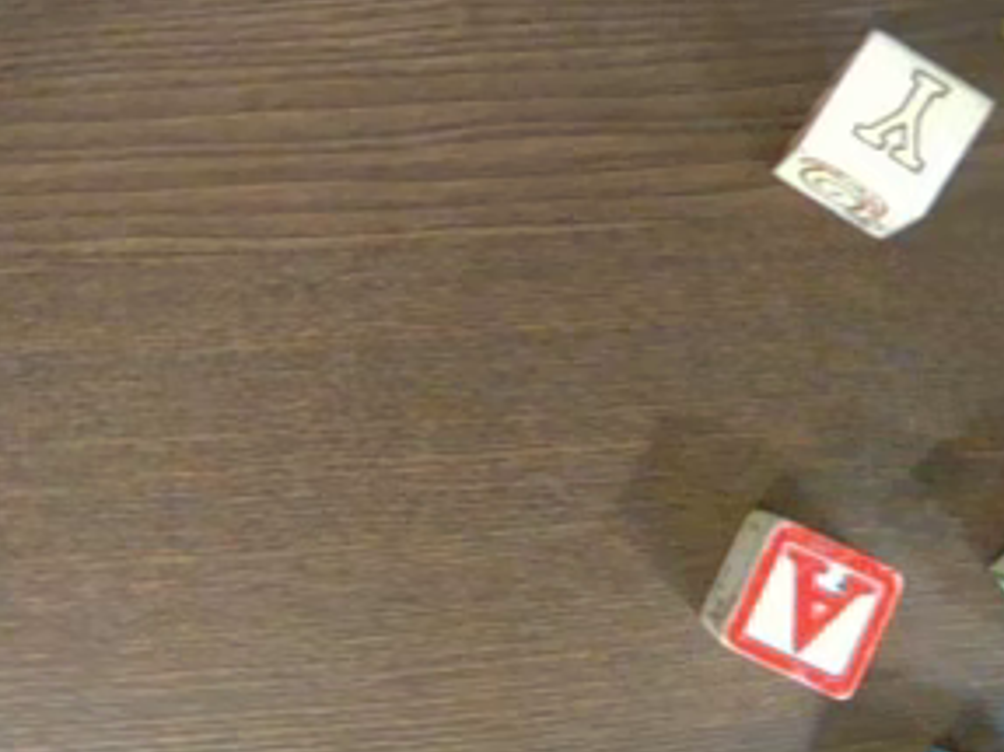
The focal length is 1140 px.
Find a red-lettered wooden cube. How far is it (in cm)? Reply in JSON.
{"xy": [799, 603], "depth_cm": 24.1}
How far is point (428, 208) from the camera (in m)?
0.28
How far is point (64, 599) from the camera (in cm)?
28.1
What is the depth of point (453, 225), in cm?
28.0
